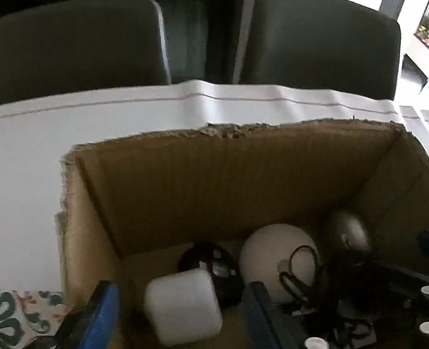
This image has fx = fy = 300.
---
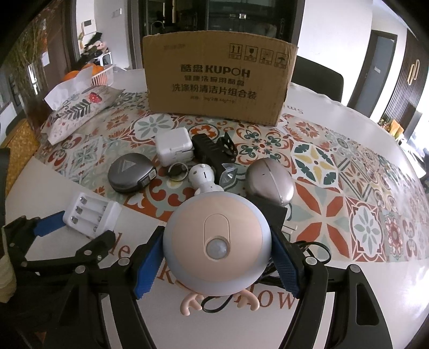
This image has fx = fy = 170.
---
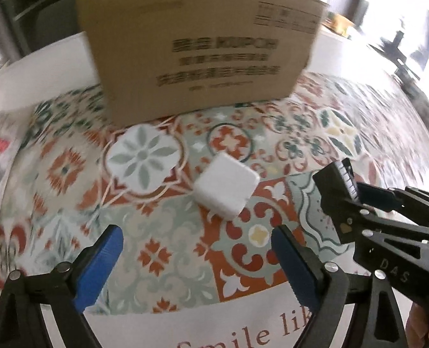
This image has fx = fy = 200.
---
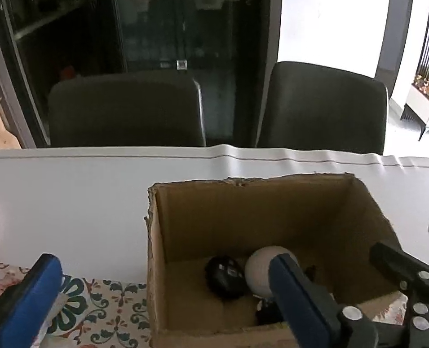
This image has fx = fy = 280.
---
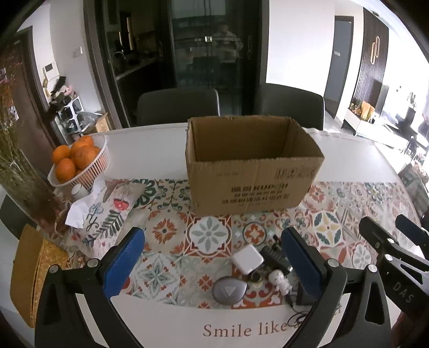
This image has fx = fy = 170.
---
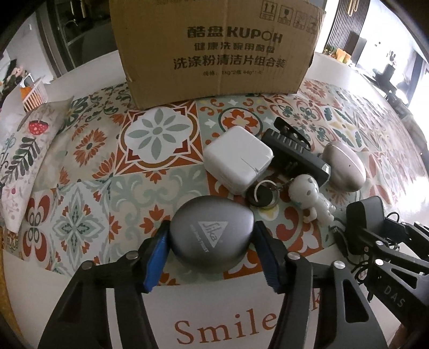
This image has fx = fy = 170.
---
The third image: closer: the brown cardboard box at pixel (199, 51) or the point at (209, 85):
brown cardboard box at pixel (199, 51)
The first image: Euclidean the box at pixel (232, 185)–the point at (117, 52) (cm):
34
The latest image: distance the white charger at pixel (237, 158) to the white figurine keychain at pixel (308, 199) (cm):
6
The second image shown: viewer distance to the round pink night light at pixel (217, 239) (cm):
8
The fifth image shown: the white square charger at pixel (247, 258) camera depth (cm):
26
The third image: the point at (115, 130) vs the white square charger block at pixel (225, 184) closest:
white square charger block at pixel (225, 184)
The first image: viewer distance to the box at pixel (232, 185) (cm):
20
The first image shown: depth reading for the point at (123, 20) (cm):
40
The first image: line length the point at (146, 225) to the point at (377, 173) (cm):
20
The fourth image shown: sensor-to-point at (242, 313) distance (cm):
31
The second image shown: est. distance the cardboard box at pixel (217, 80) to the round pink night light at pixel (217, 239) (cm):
23
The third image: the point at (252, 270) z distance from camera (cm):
15
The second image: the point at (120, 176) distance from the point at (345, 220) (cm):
28
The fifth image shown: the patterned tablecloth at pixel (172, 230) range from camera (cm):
33
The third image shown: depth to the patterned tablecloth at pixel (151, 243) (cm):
15
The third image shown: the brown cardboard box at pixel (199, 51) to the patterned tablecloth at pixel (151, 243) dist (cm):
17
